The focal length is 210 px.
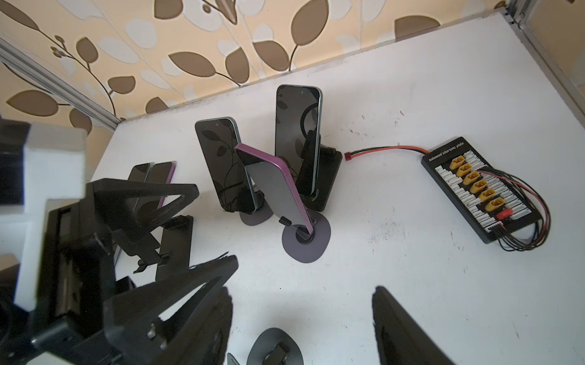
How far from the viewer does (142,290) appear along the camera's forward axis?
13.8 centimetres

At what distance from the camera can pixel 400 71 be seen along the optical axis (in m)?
0.45

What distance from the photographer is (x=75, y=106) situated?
66.7 cm

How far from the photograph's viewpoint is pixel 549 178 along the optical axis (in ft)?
0.92

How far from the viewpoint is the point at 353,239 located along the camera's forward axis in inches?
13.38

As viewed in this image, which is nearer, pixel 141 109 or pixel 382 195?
pixel 382 195

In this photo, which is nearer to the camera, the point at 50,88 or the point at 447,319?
the point at 447,319

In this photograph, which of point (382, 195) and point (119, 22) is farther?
point (119, 22)

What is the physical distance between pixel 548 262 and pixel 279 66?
24.17 inches

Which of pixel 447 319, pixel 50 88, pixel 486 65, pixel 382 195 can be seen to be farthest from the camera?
pixel 50 88

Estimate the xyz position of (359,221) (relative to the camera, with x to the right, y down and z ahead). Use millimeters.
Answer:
(110, 59, 348)

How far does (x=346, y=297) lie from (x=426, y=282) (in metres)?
0.11

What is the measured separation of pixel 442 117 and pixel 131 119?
87.6 cm

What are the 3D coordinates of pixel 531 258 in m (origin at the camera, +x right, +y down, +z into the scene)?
(0.296, 0.089, 0.256)

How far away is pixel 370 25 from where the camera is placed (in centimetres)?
50.6

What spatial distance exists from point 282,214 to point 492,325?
0.908ft

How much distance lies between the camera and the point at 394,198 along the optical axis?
34.3 cm

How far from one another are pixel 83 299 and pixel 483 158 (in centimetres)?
45.5

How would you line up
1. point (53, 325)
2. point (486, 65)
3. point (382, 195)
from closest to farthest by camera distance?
point (53, 325) → point (382, 195) → point (486, 65)

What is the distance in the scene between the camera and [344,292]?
1.030ft

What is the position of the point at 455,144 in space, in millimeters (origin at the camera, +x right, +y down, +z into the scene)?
(257, -56, 327)

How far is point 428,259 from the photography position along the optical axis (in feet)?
0.97

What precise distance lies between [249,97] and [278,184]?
43.8 cm
